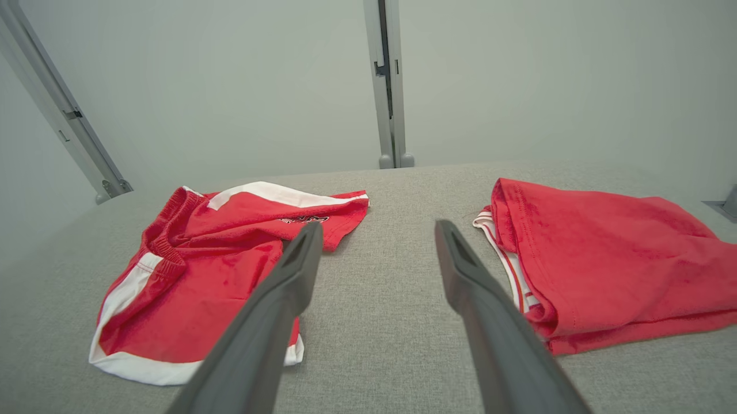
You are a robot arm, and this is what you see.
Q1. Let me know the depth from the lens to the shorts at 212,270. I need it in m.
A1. 0.327 metres

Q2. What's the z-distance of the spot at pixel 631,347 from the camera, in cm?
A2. 21.2 centimetres

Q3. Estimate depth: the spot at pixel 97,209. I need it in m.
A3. 0.544 metres

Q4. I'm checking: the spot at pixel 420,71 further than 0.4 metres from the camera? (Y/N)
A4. Y

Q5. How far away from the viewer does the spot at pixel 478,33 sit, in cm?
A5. 67.3 centimetres

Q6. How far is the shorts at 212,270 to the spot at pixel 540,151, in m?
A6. 0.860 metres

